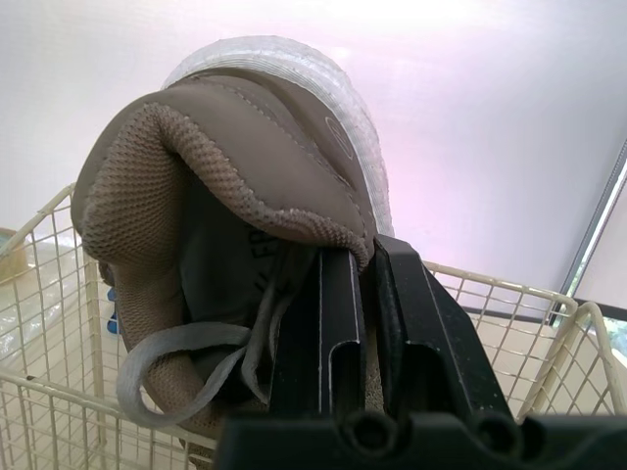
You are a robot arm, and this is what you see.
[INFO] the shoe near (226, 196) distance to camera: 6.5cm
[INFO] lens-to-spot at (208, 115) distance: 6.7cm
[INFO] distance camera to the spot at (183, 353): 9.6cm
